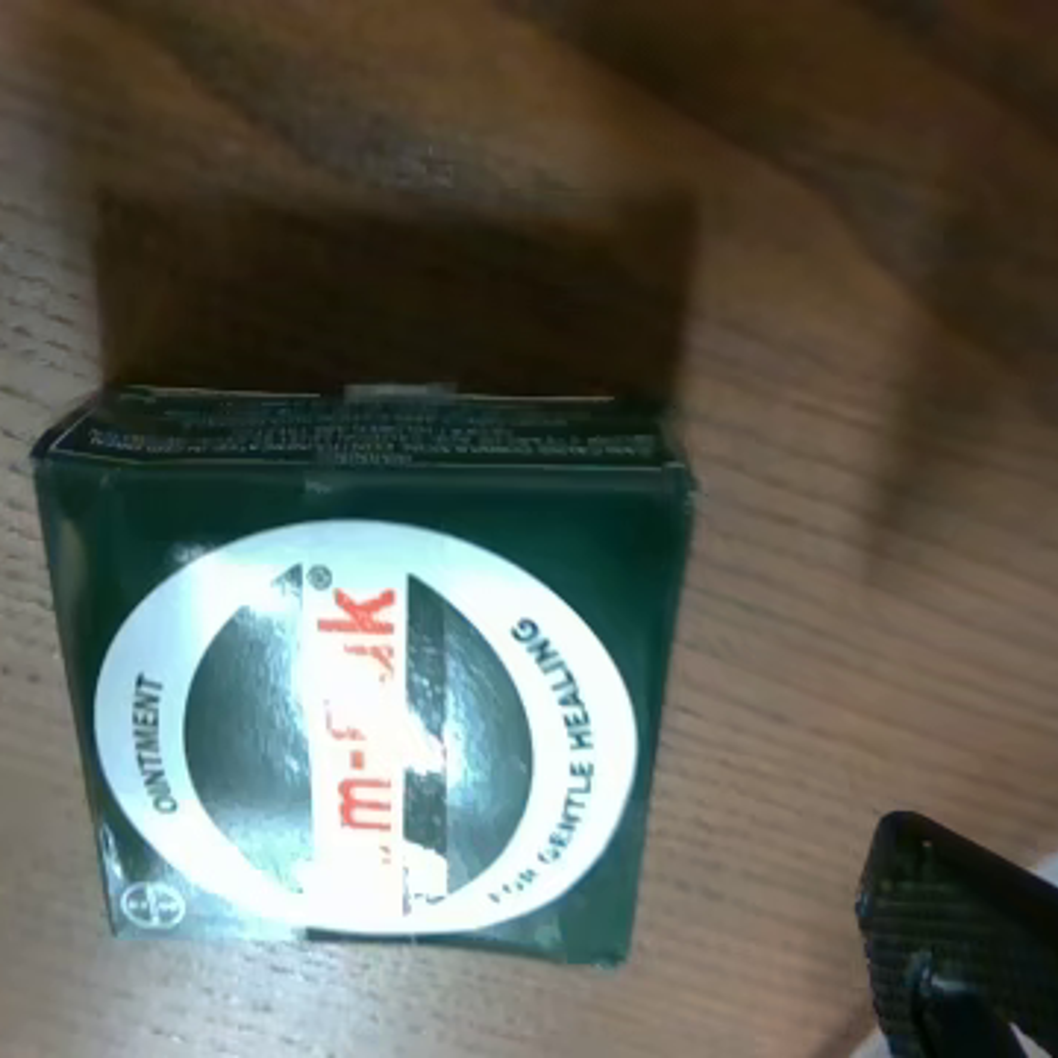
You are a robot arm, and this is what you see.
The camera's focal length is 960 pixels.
Q1. For my lab report, what is the width of the dark green carton in inches? No need to be exact. Write numbers in words.
A1. Two inches

